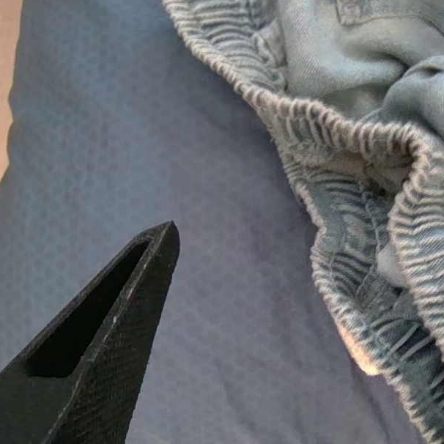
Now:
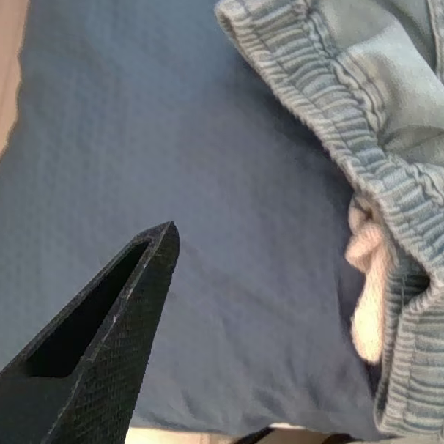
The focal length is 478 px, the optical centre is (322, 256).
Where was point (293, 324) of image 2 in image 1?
[300, 387]
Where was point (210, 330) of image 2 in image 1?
[212, 394]
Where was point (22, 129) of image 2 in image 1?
[8, 184]
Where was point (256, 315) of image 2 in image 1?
[260, 378]
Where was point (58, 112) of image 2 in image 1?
[45, 165]
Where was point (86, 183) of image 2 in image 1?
[75, 242]
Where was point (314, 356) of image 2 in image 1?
[325, 418]
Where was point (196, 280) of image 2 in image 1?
[195, 343]
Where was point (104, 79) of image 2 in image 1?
[91, 127]
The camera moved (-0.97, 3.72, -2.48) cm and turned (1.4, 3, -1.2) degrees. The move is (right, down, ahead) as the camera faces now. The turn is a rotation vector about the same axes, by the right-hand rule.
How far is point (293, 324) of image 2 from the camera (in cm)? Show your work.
Same point in image 1: (300, 387)
Lens distortion: small
With the camera's turn undone = (300, 387) rotated by (-1.4, -3, 1.2) degrees = (272, 399)
Parallax in y = 399 - 324 = 75 px
Pixels from centre = 399 - 256 = 143 px
Depth = (focal length * move down - pixels from centre * move ahead) / parallax = (478 * 3.72 - 143 * (-2.48)) / 75 = (1778.16 - (-354.64)) / 75 = 2132.8 / 75 = 28.4 cm
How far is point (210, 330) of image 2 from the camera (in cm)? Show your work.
Same point in image 1: (212, 394)
Lens distortion: small
With the camera's turn undone = (212, 394) rotated by (-1.4, -3, 1.2) degrees = (181, 406)
Parallax in y = 406 - 330 = 76 px
Pixels from centre = 406 - 256 = 150 px
Depth = (focal length * move down - pixels from centre * move ahead) / parallax = (478 * 3.72 - 150 * (-2.48)) / 76 = (1778.16 - (-372)) / 76 = 2150.16 / 76 = 28.3 cm
